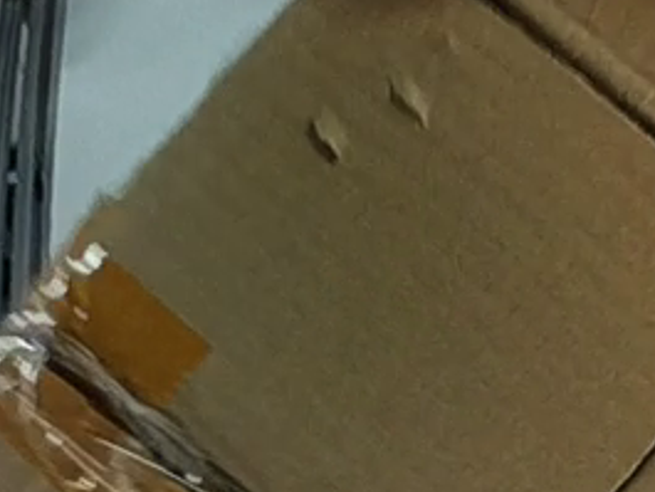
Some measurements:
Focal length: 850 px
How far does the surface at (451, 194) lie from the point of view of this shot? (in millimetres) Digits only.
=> 180
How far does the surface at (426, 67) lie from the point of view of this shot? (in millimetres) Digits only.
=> 184
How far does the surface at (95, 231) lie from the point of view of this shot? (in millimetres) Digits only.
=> 183
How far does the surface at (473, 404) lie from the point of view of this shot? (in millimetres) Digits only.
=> 173
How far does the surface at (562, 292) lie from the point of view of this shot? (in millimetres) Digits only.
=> 176
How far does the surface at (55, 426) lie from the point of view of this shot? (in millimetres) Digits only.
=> 174
